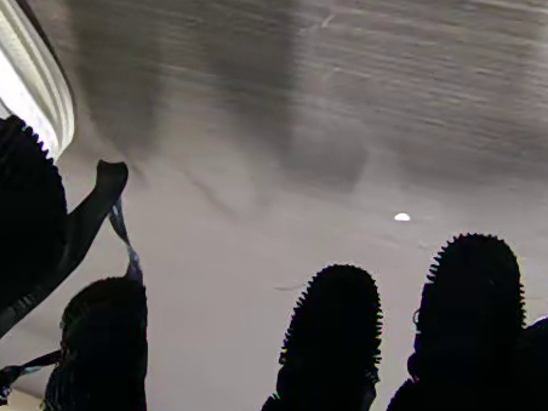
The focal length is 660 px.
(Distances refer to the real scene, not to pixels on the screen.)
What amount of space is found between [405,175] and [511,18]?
0.054 meters

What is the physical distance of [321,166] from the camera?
0.579ft

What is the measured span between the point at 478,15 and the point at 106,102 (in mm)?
106

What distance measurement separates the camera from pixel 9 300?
76mm

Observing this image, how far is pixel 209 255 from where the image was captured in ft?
0.793

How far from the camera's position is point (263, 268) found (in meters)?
0.236

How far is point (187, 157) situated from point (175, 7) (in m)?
0.056

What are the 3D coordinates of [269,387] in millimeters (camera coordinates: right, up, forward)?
(-3, -90, 332)

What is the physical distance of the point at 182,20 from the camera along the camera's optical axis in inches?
5.88

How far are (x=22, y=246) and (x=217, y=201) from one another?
0.434ft

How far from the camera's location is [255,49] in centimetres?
14.9

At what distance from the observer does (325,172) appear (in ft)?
0.584

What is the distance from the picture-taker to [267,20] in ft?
0.463

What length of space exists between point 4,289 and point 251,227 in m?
0.142

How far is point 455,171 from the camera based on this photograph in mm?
161

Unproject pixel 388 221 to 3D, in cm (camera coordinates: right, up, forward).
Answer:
(3.1, -0.4, 18.6)

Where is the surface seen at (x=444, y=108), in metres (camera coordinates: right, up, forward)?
(0.036, 0.021, 0.145)
